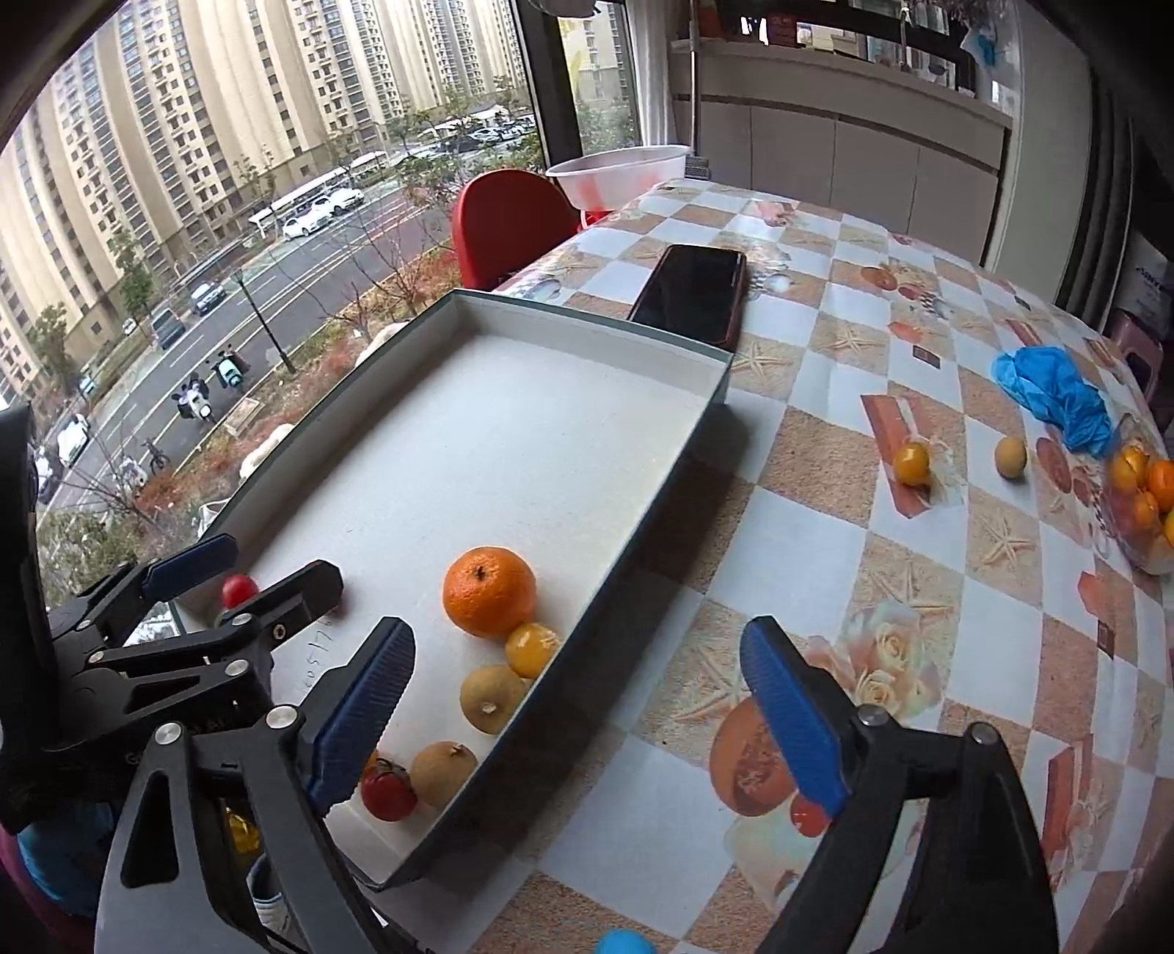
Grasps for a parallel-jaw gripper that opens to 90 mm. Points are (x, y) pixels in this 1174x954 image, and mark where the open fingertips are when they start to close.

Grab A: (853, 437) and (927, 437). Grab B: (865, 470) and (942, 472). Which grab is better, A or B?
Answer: B

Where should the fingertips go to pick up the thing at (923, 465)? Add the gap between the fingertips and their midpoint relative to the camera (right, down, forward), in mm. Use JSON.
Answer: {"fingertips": [[877, 450], [936, 496]], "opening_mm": 44, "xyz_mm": [180, -16, 197]}

